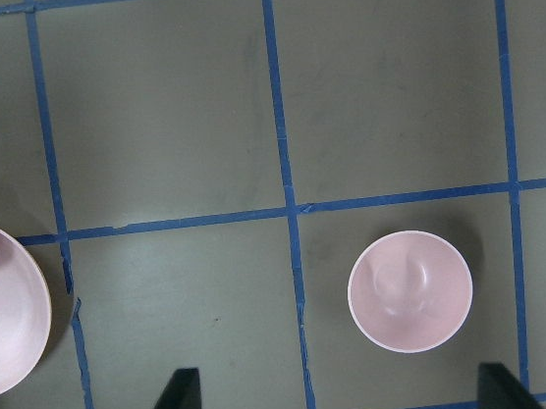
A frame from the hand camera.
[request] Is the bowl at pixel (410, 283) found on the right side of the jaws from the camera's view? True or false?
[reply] True.
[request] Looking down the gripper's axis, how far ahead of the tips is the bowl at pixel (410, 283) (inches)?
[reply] 12.8 inches.
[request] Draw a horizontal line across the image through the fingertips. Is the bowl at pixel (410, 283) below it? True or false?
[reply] False.
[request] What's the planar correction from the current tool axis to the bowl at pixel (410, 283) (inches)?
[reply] Right: 4.0 inches, down: 2.1 inches.
